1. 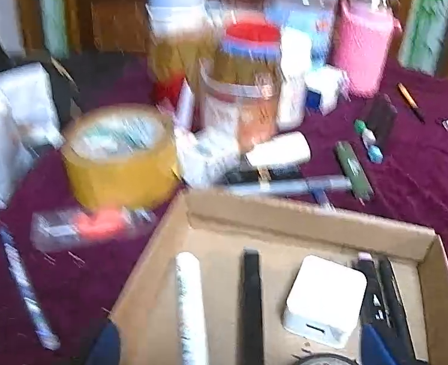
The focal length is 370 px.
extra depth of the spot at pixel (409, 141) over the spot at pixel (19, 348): 24.0 centimeters
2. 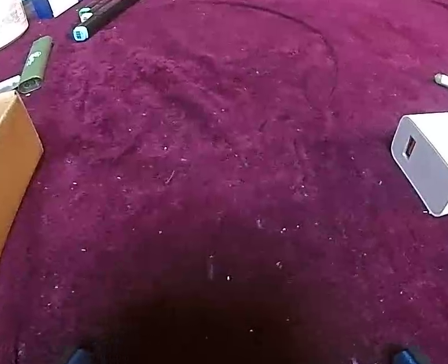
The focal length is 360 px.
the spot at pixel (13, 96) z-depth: 14.3 centimeters
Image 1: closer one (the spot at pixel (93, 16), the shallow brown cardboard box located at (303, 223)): the shallow brown cardboard box located at (303, 223)
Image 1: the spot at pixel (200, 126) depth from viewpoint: 39.1 centimeters
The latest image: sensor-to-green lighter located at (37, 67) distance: 23.8 centimeters
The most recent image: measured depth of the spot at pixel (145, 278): 12.6 centimeters
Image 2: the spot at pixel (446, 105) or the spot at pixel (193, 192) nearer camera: the spot at pixel (193, 192)
